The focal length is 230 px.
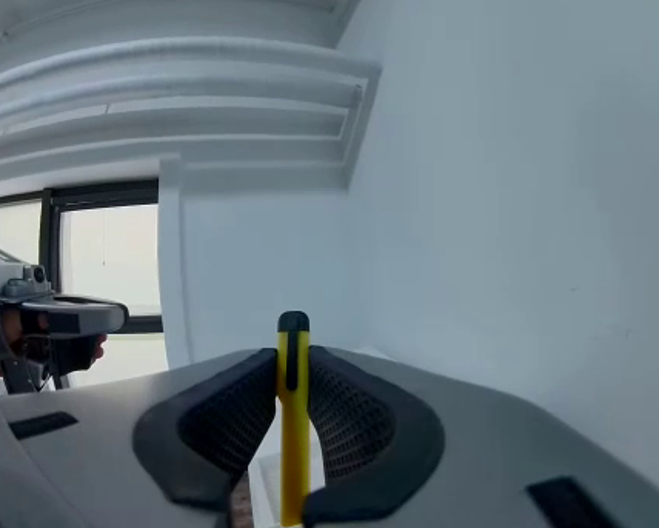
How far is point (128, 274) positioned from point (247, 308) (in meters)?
0.803

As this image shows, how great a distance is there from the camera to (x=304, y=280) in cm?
124.1

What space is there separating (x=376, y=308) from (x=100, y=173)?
5.594ft

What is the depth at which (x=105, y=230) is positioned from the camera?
104.2 cm

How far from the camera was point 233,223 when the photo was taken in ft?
3.646

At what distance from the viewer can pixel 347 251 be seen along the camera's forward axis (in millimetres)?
1339

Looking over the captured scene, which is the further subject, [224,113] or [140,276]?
[140,276]

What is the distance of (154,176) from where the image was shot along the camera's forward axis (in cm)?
107.6

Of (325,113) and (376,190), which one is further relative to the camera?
(325,113)

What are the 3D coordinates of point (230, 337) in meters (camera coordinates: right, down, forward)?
(-0.489, 0.383, 1.095)

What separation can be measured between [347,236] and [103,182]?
1557 mm

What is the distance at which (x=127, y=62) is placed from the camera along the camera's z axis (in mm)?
477

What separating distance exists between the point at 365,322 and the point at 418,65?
123.6 centimetres

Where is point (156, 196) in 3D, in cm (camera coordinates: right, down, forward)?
(-103.8, -38.9, 113.1)

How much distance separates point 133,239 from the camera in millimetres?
1116

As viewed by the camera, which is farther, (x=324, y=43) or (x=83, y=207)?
(x=324, y=43)

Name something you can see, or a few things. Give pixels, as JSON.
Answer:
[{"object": "utility knife", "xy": [293, 422]}]

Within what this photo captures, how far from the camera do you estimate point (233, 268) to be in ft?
3.638
